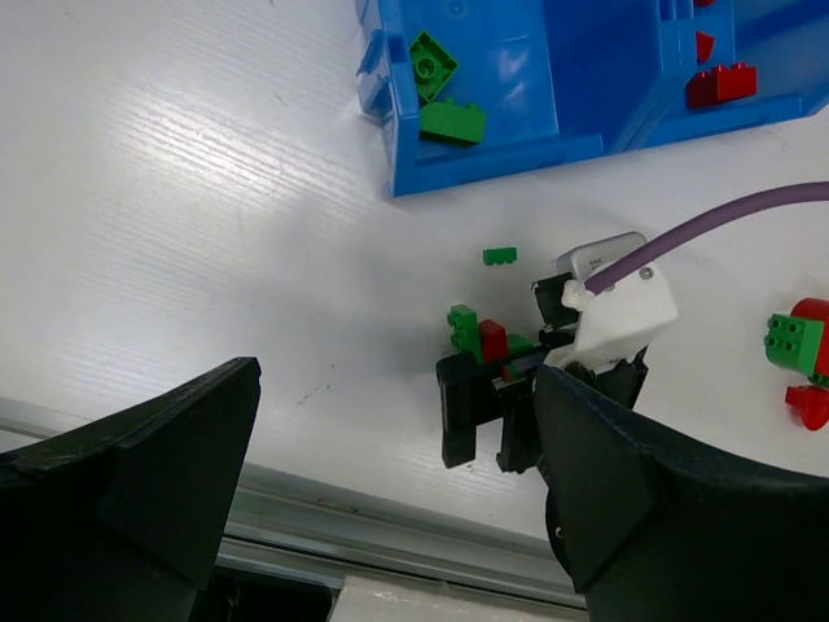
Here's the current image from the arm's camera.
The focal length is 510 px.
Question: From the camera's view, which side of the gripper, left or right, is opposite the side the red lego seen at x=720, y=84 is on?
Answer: left

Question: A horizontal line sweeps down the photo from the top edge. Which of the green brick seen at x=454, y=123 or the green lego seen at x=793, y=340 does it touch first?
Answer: the green brick

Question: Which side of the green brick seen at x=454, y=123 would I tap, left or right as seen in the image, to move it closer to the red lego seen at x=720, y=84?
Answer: left

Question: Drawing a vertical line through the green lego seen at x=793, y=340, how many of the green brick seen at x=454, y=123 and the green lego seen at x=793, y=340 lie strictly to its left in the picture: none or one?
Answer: one

